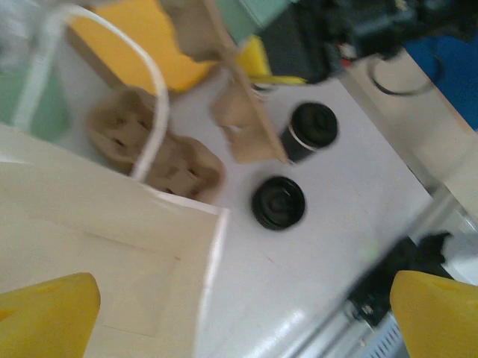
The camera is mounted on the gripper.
Vertical direction in the photo, the black lid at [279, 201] to the white handle: up.
Left/right direction to push the white handle to the black lid: right.
In terms of distance from the viewer, the black lid is, compared with the white handle, farther.
